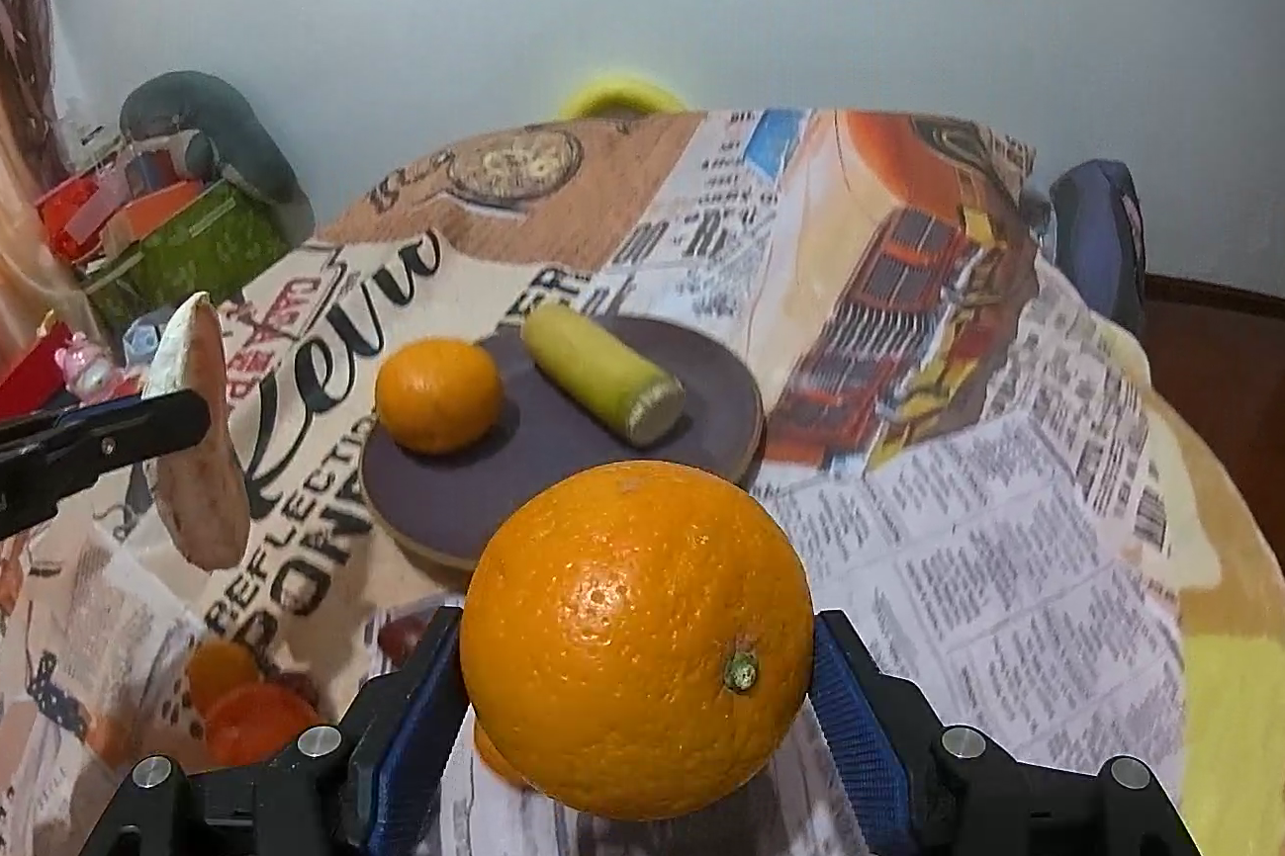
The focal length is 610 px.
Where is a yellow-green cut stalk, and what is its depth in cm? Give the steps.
Pixel: (617, 385)
Edge pixels: (578, 402), (621, 341)
Span in pixels = sqrt((621 - 578)^2 + (402 - 341)^2) = 75 px
True span ≈ 3.6 cm
Distance = focal length * true span / span in pixels = 610 * 3.6 / 75 = 29.3 cm
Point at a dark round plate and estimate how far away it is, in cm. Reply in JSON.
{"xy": [442, 509], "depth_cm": 26.5}
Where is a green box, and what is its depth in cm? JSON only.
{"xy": [222, 237], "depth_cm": 122.2}
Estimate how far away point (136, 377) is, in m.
0.39
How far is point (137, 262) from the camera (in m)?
1.03
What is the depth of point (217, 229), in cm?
120.2
